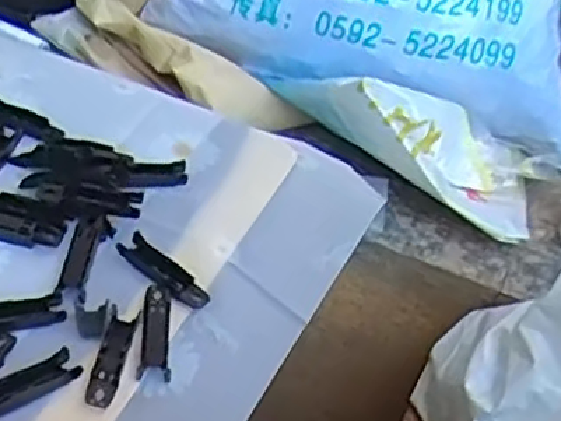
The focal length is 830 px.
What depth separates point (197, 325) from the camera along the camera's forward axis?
47.0 centimetres

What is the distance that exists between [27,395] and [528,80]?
57.4 centimetres

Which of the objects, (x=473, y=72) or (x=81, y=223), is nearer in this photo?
(x=81, y=223)

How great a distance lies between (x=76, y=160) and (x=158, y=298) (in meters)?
0.111

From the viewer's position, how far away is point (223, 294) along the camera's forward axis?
19.31 inches

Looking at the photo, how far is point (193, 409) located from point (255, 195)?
0.551 ft

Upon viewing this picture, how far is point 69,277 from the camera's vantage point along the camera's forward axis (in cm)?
46.9

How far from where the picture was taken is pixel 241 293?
499mm

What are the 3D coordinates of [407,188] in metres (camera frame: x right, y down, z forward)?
(0.109, -0.019, 0.740)

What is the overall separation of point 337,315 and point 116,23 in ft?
1.174

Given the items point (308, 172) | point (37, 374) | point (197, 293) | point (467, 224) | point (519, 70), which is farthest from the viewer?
point (519, 70)

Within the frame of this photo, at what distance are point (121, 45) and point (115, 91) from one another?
22.7cm

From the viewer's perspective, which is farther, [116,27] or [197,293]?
[116,27]

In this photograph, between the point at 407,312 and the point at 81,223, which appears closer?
the point at 81,223

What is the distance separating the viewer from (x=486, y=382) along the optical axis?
0.569 metres

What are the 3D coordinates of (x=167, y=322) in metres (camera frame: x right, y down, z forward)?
(-0.064, 0.063, 0.460)

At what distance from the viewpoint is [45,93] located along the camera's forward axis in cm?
59.7

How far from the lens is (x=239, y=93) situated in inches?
31.18

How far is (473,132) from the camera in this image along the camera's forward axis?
780 mm

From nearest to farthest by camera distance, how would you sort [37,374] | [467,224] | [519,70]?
[37,374] → [467,224] → [519,70]

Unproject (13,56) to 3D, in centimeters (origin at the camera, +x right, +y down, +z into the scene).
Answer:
(-21.0, -12.1, 64.3)

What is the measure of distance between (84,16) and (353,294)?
0.387 meters

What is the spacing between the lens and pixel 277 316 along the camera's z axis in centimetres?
50.2
